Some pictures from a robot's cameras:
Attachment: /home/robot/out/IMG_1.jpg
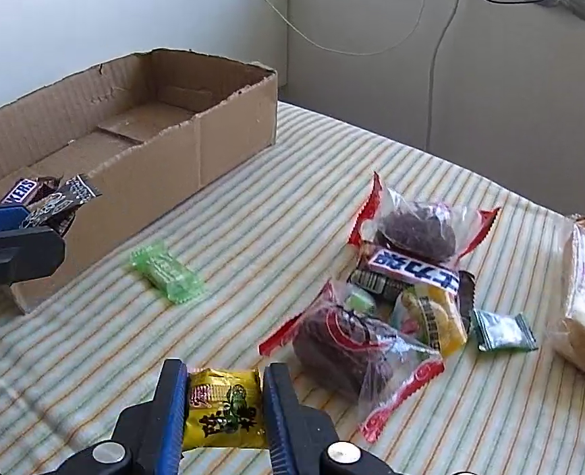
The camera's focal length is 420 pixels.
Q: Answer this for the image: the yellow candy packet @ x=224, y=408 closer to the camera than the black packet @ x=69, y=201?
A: yes
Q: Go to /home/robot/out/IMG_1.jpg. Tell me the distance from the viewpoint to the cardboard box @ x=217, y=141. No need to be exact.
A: The cardboard box @ x=217, y=141 sits about 281 mm away.
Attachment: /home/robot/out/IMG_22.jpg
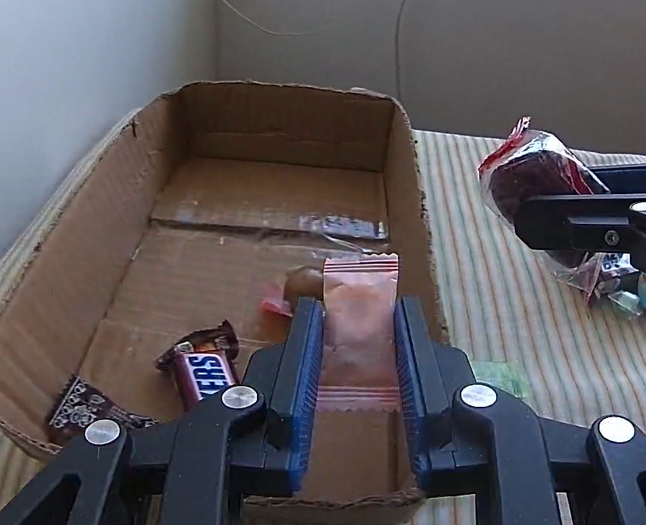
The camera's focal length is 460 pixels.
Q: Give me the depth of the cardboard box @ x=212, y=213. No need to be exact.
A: Looks like 289 mm.
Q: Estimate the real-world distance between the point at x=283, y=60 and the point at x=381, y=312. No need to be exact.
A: Around 654 mm, point to point.
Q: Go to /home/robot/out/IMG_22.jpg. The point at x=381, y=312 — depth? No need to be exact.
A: Approximately 123 mm.
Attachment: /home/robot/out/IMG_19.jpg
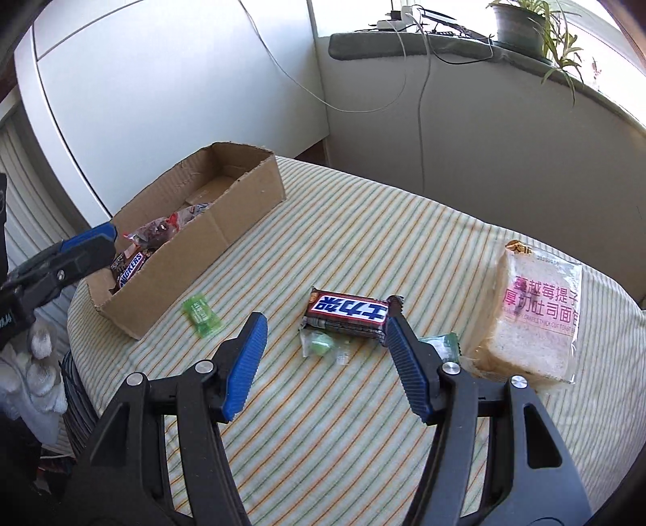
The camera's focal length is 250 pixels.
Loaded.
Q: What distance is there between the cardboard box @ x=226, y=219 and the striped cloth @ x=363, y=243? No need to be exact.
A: 141 mm
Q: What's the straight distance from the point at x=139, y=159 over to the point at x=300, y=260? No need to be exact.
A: Best guess: 360 mm.
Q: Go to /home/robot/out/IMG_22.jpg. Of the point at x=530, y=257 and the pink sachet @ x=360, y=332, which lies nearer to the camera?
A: The pink sachet @ x=360, y=332 is closer to the camera.
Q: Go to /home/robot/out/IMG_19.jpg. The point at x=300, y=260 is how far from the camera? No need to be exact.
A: About 241 mm.
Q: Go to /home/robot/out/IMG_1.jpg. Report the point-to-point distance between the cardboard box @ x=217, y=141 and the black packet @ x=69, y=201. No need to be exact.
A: Around 154 mm, point to point.
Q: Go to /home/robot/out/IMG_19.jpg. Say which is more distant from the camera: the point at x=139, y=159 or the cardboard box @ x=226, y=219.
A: The more distant is the point at x=139, y=159.
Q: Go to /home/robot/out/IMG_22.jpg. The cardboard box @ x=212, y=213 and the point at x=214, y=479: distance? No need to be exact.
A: Around 239 mm.
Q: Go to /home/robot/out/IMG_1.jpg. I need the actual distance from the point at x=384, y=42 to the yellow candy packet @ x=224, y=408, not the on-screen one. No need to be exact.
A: Around 680 mm, point to point.
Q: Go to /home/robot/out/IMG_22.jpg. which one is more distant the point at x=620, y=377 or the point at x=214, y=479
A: The point at x=620, y=377 is more distant.
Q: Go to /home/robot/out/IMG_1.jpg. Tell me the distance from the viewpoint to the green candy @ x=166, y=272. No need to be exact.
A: Maybe 226 mm.
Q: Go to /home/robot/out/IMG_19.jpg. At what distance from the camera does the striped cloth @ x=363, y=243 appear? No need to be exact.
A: 242 mm, roughly.
